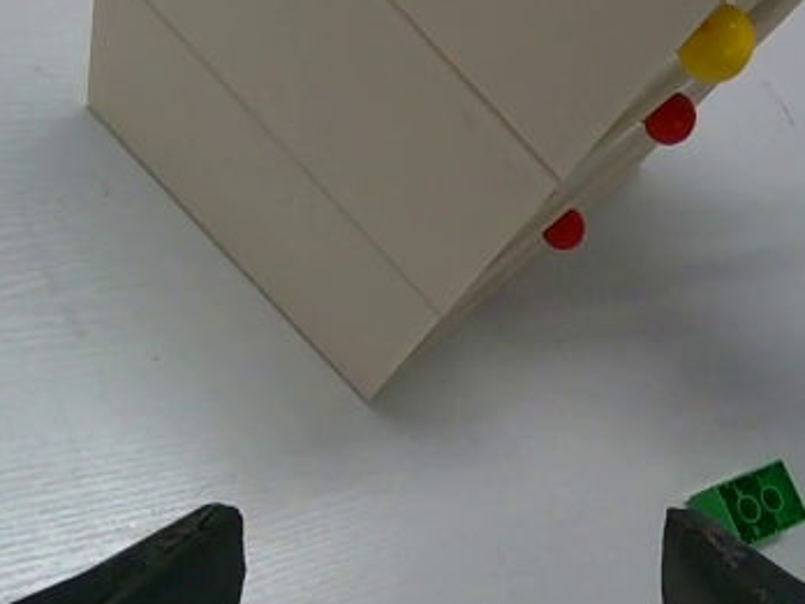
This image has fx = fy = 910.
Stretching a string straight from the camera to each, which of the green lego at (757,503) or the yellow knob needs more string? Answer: the green lego
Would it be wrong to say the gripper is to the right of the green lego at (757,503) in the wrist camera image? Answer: yes
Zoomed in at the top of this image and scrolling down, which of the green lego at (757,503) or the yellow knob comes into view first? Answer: the yellow knob
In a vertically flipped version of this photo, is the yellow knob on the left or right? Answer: right
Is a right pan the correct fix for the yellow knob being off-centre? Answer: yes
